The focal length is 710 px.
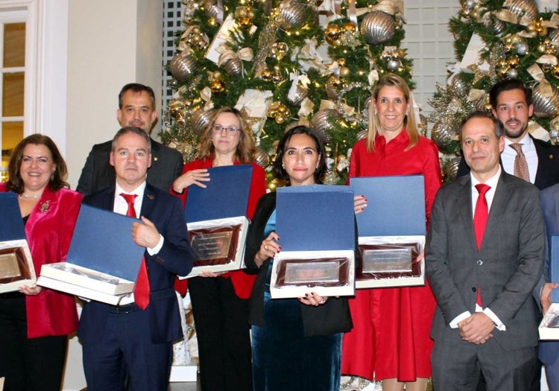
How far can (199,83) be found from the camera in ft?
15.3

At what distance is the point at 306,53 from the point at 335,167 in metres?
0.80

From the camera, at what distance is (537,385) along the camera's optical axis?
2.99 m

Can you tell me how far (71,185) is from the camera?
518 cm

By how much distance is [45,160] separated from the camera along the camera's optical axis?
331cm

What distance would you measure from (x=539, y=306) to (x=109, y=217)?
5.89 feet

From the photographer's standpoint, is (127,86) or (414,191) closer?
(414,191)

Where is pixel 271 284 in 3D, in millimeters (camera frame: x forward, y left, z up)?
(2701, 30, -339)

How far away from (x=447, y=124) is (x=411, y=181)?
4.94 feet

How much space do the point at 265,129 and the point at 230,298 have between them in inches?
57.5

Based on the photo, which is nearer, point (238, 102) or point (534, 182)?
point (534, 182)

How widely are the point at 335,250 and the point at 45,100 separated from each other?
3.34 metres

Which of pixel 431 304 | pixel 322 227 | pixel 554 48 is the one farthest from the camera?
pixel 554 48

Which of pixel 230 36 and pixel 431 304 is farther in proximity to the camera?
pixel 230 36

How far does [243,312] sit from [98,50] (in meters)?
2.57

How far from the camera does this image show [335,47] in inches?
176

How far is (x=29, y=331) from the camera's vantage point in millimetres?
3211

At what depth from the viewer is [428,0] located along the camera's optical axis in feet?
17.9

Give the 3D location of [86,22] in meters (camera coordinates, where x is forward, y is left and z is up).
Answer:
(5.12, 1.40, 1.25)

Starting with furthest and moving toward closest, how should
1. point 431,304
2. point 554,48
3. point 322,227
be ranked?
point 554,48, point 431,304, point 322,227

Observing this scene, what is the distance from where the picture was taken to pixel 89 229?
2.89m

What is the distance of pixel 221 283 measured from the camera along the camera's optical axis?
3423 mm

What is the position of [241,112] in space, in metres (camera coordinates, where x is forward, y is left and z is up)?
(3.98, 0.21, 0.47)
